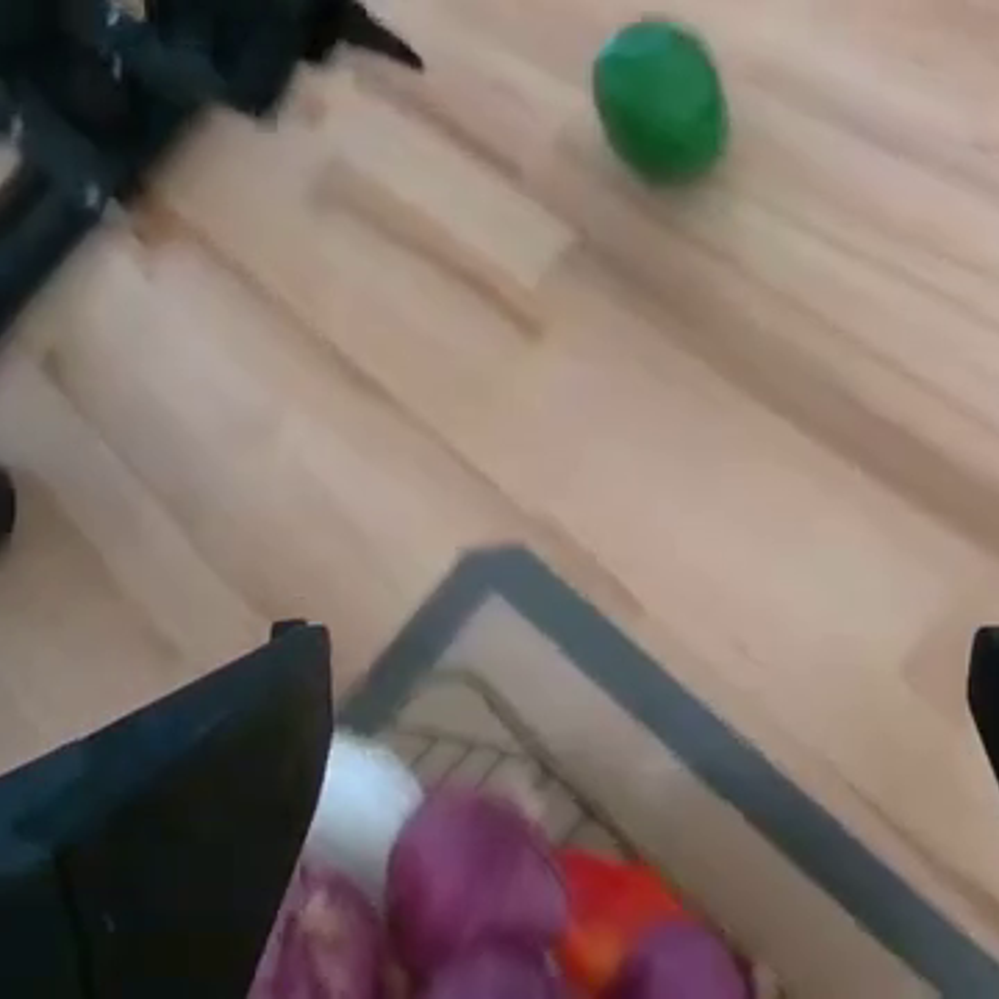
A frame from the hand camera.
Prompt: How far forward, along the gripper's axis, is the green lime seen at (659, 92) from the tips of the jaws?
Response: Around 0.380 m.

